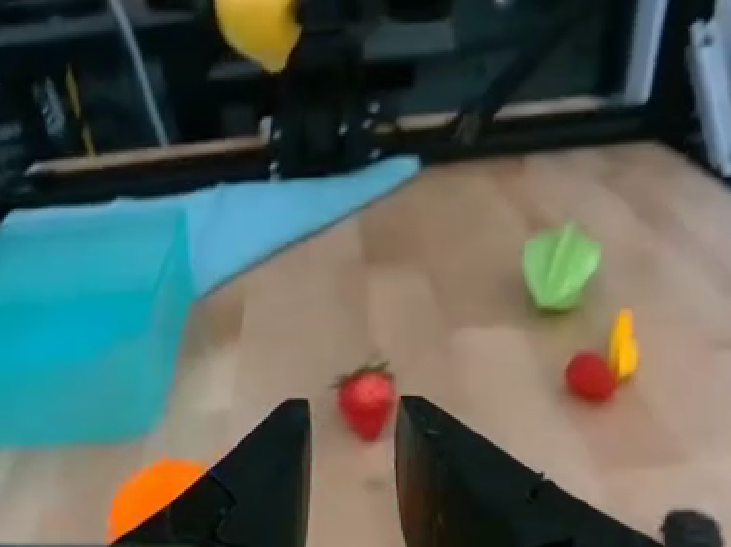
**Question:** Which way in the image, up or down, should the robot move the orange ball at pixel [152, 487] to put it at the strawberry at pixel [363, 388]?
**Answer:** up

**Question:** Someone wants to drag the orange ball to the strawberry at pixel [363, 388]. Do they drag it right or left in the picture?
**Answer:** right

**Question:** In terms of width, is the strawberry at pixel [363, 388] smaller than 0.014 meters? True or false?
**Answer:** false

